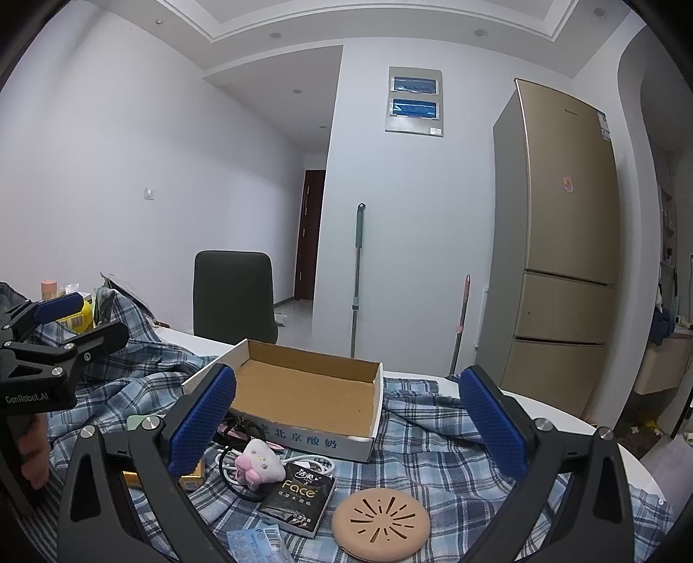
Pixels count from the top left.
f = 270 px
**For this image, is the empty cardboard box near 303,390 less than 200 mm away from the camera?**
no

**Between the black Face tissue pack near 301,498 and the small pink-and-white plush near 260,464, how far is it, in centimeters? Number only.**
4.6

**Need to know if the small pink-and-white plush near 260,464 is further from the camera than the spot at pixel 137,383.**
no

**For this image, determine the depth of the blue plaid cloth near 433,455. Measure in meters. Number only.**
0.258

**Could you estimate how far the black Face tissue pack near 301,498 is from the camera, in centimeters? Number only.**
16.7

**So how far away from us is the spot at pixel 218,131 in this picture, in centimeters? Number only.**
200.9

